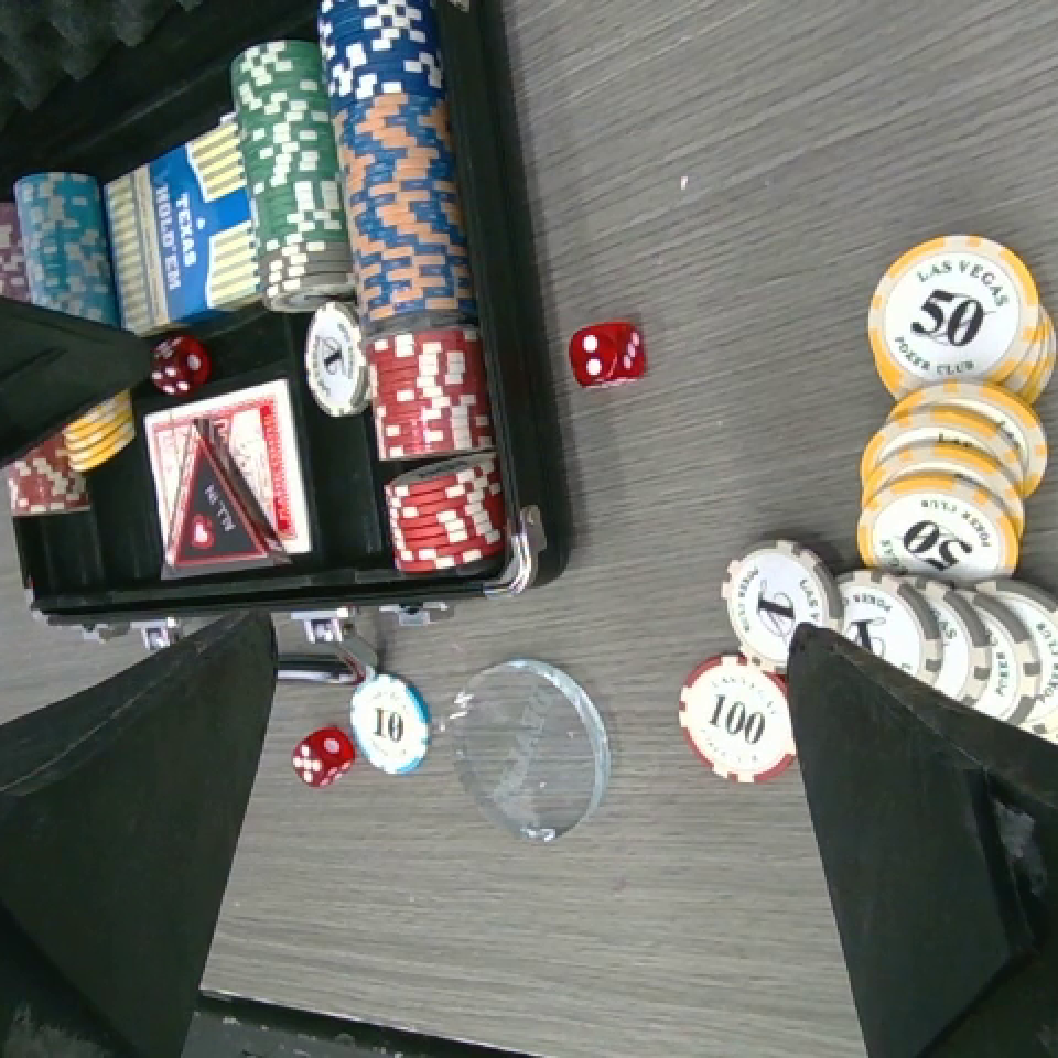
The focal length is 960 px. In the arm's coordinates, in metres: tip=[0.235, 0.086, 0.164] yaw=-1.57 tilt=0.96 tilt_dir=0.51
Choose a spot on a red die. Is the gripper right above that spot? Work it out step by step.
Red die: pixel (605, 347)
Spot straight below the gripper: (837, 551)
Error right in the picture ≈ -0.066 m
Error up in the picture ≈ 0.060 m
Picture right, in the arm's axes = (cos(yaw), sin(yaw)) = (cos(-1.57), sin(-1.57)) = (0.001, -1.000)
Picture up, in the arm's axes = (-sin(yaw), cos(yaw)) = (1.000, 0.001)
Move = error right * picture right + error up * picture up = -0.066 * (0.001, -1.000) + 0.060 * (1.000, 0.001) = (0.060, 0.066) m
Goal = tip + move = (0.235, 0.086) + (0.060, 0.066) = (0.295, 0.152) m
Length of the move = sqrt(0.060^2 + 0.066^2) = 0.089 m
Lined up (within 0.02 m)? 0.089 >= 0.02, so no
